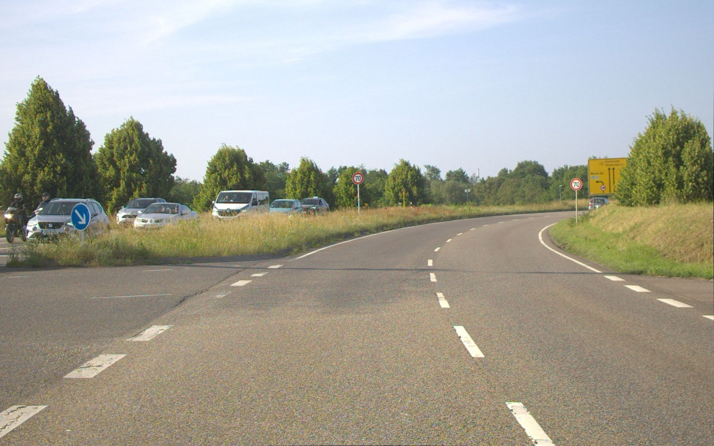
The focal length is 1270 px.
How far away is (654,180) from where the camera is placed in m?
61.5

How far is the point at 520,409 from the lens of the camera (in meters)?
9.32

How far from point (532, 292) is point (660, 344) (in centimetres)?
749

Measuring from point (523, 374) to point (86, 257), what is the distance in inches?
705

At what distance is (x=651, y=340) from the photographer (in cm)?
1436

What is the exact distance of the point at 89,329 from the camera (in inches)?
580

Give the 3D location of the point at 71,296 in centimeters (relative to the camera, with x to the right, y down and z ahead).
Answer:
(-434, 119, 1952)

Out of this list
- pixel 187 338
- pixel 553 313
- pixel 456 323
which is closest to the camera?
pixel 187 338

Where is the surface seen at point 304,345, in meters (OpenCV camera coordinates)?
(-0.53, 1.32, 13.31)

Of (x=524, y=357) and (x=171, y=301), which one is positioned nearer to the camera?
(x=524, y=357)

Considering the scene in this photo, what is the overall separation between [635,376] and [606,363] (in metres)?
0.87

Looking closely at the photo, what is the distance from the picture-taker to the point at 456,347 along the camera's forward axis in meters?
13.3

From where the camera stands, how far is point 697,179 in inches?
2339

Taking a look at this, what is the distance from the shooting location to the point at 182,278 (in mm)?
24242

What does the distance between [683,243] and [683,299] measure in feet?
44.3

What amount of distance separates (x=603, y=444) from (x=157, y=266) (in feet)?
66.2

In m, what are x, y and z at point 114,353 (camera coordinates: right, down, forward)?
(-2.37, 1.32, 12.56)

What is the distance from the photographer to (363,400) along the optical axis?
9671 mm

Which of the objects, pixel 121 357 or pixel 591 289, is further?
pixel 591 289

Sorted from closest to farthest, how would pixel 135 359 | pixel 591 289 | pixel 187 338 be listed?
1. pixel 135 359
2. pixel 187 338
3. pixel 591 289

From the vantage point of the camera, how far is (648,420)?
9095 mm

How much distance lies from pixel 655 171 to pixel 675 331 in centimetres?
4751
